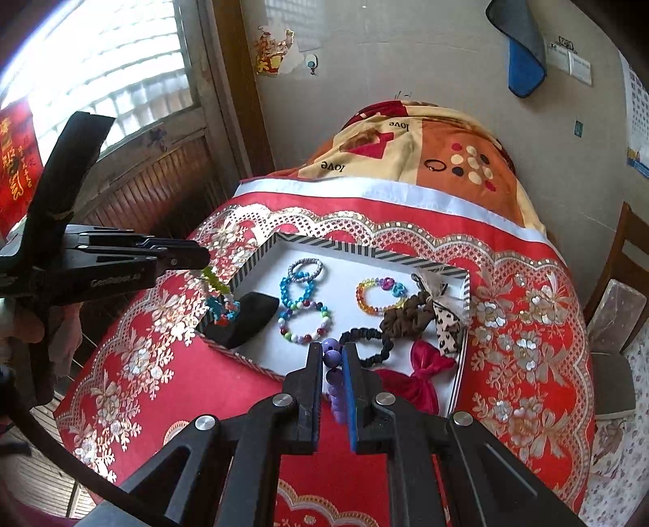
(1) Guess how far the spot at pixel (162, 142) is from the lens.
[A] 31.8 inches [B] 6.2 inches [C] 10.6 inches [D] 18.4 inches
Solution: [D] 18.4 inches
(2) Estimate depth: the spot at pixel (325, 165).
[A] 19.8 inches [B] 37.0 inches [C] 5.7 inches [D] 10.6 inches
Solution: [A] 19.8 inches
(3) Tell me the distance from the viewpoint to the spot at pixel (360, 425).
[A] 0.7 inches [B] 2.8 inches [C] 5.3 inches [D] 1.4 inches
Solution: [B] 2.8 inches
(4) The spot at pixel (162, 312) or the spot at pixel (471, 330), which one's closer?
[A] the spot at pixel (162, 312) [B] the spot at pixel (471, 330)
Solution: [B] the spot at pixel (471, 330)
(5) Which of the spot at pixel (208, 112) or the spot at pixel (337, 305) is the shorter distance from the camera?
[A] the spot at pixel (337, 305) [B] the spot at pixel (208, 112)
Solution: [A] the spot at pixel (337, 305)
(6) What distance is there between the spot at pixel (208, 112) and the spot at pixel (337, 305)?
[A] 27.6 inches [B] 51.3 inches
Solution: [A] 27.6 inches
